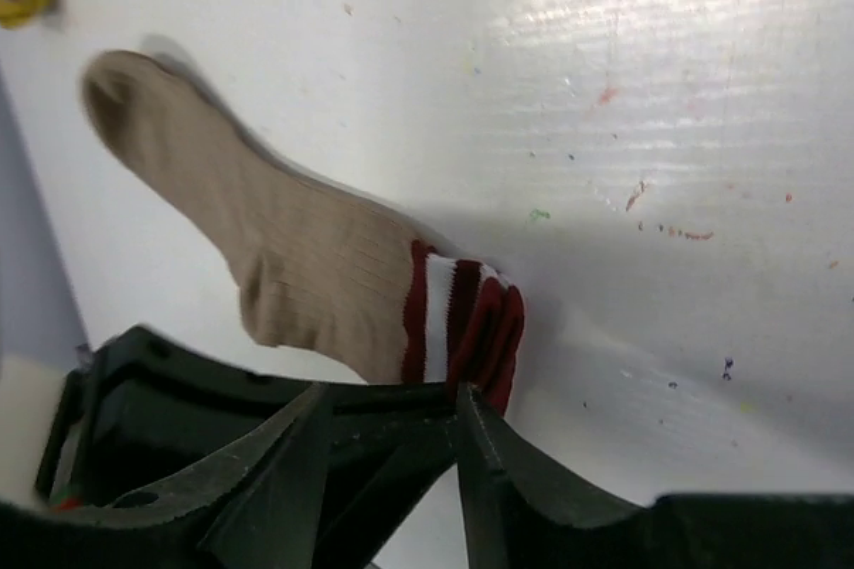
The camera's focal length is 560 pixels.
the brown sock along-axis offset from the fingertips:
0.10 m
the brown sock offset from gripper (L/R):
Left by 0.03 m
